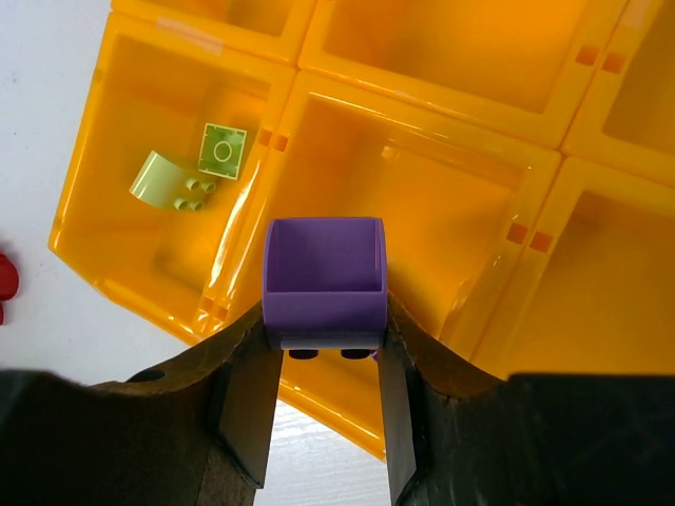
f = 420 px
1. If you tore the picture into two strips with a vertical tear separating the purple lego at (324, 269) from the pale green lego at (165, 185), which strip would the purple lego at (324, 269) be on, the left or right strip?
Right
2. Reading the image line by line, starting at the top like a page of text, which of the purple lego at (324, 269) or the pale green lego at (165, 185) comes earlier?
The pale green lego
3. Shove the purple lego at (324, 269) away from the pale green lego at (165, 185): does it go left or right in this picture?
Right
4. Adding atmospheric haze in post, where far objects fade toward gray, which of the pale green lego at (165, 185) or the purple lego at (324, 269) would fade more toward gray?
The pale green lego
